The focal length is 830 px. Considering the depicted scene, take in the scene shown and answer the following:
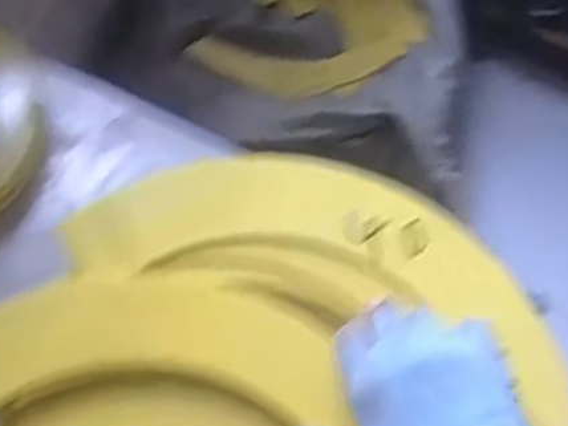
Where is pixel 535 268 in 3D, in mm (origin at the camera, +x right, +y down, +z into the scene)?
(447, 99, 1496)

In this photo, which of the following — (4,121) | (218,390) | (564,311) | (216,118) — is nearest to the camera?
(218,390)

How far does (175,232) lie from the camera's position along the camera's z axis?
0.515 meters

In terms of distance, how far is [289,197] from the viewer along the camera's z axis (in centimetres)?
53.0

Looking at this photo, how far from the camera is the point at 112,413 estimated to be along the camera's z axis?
0.494 meters

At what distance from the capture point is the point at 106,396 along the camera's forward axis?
1.624 ft

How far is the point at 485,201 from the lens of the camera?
1.525 metres

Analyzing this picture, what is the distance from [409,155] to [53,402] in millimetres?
835

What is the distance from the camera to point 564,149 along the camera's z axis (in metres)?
1.472

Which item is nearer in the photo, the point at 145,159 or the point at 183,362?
the point at 183,362

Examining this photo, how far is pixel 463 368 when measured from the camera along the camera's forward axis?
419 millimetres

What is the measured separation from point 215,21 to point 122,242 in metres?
0.824

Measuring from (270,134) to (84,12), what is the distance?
31.6 centimetres

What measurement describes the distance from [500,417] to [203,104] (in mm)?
870

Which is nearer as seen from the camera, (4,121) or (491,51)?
(4,121)

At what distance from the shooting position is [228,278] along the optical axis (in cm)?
50.8

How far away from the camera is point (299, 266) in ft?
1.677

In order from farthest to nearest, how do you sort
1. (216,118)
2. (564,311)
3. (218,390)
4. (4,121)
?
(564,311) > (216,118) > (4,121) > (218,390)

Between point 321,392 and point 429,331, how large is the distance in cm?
8.2

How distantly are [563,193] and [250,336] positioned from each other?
1.107 m

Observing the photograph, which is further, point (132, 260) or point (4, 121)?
point (4, 121)

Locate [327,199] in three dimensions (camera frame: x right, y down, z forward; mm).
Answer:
(27, -8, 529)

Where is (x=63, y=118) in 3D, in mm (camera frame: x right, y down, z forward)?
(-174, -74, 651)
